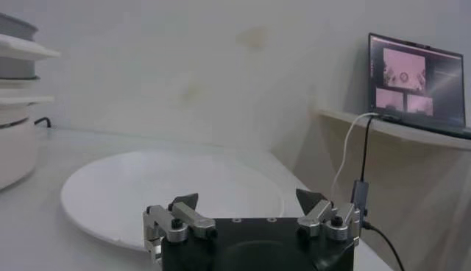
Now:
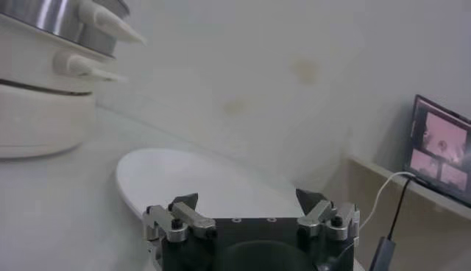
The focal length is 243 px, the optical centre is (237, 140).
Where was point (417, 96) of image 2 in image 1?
[370, 35]
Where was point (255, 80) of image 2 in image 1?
[206, 61]
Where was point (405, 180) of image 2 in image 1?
[367, 121]
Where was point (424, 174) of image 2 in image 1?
[390, 109]
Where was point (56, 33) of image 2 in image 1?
out of view
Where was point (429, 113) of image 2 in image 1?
[385, 49]
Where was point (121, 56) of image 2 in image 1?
[63, 72]
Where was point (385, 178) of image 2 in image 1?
[350, 124]
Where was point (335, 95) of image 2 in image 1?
[289, 55]
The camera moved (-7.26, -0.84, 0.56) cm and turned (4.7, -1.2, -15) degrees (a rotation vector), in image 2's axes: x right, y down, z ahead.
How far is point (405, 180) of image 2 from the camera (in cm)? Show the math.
In image 1: (367, 121)
Lens distortion: small
With the camera's turn undone = (367, 121) rotated by (-4.7, 1.2, 15) degrees = (372, 176)
Parallax in x = 372 - 405 = -33 px
Pixels from centre = 372 - 237 = 135 px
Depth = (focal length * move right - pixels from centre * move ahead) / parallax = (243 * (-7.26) - 135 * 0.56) / (-33) = (-1764.18 - 75.6) / (-33) = -1839.78 / (-33) = 55.8 cm
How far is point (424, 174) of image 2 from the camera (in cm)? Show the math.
In image 1: (390, 109)
Lens distortion: small
With the camera's turn undone = (390, 109) rotated by (-4.7, 1.2, 15) degrees = (397, 170)
Parallax in x = 397 - 424 = -27 px
Pixels from centre = 397 - 237 = 160 px
Depth = (focal length * move right - pixels from centre * move ahead) / parallax = (243 * (-7.26) - 160 * 0.56) / (-27) = (-1764.18 - 89.6) / (-27) = -1853.78 / (-27) = 68.7 cm
